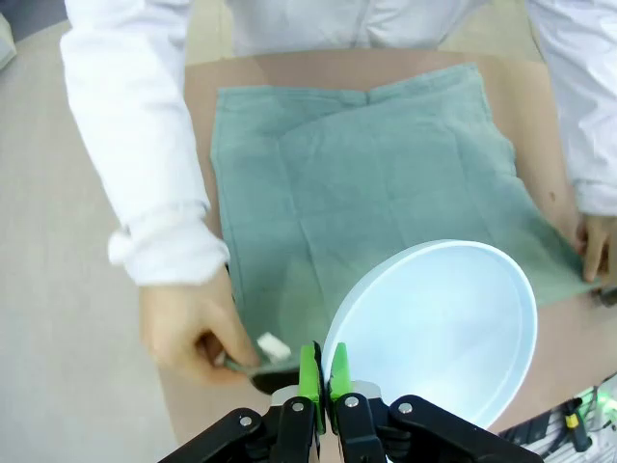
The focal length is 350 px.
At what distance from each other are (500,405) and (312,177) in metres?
0.322

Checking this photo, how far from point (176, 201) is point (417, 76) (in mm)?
388

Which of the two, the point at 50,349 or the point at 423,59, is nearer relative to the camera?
the point at 423,59

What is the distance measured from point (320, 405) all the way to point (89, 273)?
125.6 centimetres

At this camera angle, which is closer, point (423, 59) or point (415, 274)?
point (415, 274)

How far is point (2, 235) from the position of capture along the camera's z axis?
3.367 ft

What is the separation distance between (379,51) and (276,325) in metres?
0.400

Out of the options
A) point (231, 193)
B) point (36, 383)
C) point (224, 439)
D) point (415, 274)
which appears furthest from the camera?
point (36, 383)

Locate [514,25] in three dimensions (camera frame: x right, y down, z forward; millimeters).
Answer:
(1127, -1144, 1384)

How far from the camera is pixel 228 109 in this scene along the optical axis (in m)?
0.407

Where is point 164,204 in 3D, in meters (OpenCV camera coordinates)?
(-0.099, -0.024, 0.234)

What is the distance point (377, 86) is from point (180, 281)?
1.215 feet

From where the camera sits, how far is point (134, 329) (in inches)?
43.90

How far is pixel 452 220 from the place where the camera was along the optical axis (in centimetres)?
43.8

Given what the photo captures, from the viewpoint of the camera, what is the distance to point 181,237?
239mm

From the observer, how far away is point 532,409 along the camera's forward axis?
468mm

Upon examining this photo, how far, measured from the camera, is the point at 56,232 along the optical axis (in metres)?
1.074

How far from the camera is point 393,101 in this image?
45.0cm

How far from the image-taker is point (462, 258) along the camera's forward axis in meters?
0.148

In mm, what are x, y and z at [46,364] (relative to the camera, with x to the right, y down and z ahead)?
(-999, 486, 1033)

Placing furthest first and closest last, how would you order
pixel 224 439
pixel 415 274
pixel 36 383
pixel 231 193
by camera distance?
pixel 36 383 → pixel 231 193 → pixel 415 274 → pixel 224 439

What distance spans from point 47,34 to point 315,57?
151.0 centimetres

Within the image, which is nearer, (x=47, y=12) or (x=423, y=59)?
(x=423, y=59)
